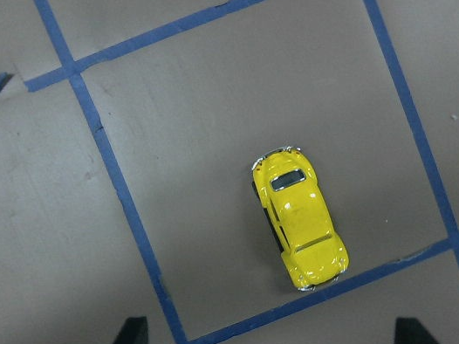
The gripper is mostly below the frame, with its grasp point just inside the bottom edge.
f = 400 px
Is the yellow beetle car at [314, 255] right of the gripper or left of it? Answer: Should be right.
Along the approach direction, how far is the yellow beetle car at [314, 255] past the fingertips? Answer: The yellow beetle car at [314, 255] is 13.5 centimetres ahead.
